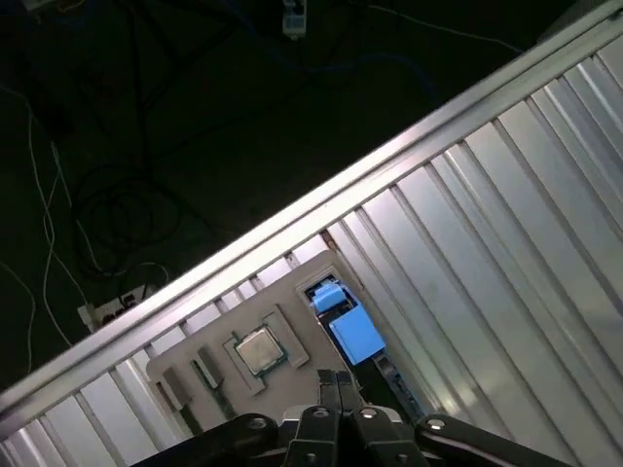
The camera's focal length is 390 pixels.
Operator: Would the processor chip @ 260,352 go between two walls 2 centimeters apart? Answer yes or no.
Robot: No.
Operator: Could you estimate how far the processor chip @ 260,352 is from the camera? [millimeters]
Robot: 343
